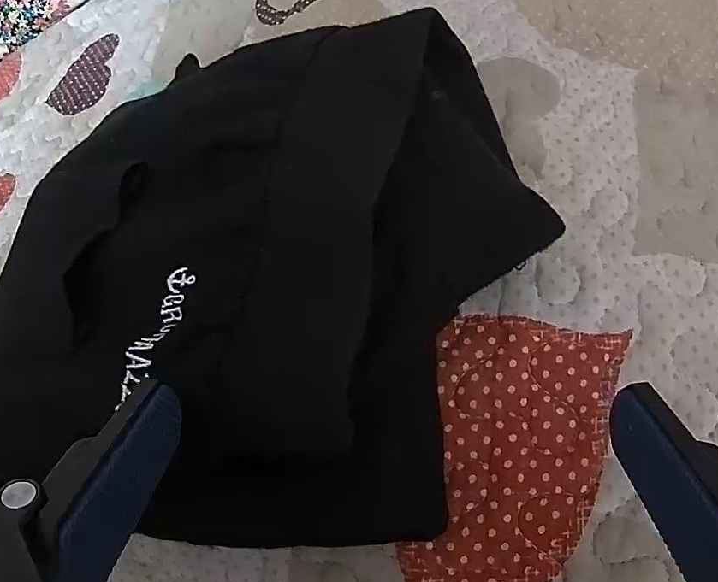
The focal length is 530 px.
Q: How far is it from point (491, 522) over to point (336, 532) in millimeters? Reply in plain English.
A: A straight line from point (491, 522) to point (336, 532) would be 43 mm long.
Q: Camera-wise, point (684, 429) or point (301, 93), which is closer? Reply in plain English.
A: Looking at point (684, 429) and point (301, 93), what sits nearer the lens is point (684, 429).
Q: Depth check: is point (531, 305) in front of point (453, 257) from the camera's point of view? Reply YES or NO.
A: NO
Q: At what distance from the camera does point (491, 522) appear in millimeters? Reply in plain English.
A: From the viewpoint of this photo, point (491, 522) is 137 mm away.
